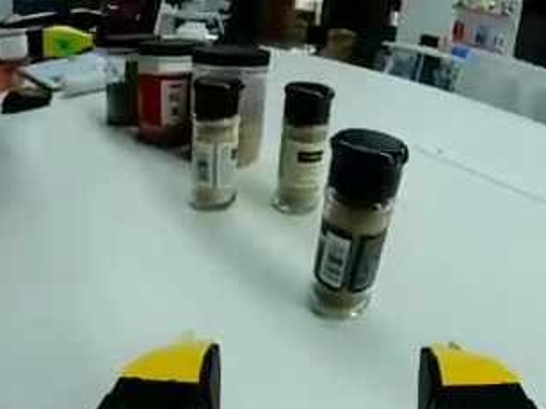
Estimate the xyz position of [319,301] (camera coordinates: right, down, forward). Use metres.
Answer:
(0.027, 0.059, 0.221)

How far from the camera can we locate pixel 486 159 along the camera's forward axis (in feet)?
1.643

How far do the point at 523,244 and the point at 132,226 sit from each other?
35.4cm

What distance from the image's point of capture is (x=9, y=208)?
0.286 meters

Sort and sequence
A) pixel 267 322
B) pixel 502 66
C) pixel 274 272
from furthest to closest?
pixel 502 66, pixel 274 272, pixel 267 322

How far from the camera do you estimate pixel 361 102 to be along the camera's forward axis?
0.717 metres

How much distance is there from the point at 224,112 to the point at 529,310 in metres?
0.277

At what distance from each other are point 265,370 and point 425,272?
147 millimetres

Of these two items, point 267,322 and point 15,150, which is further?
point 15,150

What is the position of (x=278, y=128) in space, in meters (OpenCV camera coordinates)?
(0.007, -0.107, 0.526)

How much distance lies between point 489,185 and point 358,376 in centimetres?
34.4

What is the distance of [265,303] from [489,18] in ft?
13.477

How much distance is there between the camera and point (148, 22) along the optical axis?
74.9 cm

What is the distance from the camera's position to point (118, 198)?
1.068 feet

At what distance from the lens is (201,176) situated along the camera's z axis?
30.0 cm

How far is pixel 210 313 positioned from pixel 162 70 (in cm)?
28.9

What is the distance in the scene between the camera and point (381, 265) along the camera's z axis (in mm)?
270

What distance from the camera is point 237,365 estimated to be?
0.188 meters

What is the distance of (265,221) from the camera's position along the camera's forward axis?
316 millimetres

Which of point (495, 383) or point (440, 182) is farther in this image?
point (440, 182)

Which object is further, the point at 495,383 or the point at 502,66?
the point at 502,66

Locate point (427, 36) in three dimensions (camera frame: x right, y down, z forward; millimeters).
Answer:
(2127, -2340, 4534)

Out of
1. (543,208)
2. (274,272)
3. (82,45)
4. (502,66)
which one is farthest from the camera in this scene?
(502,66)
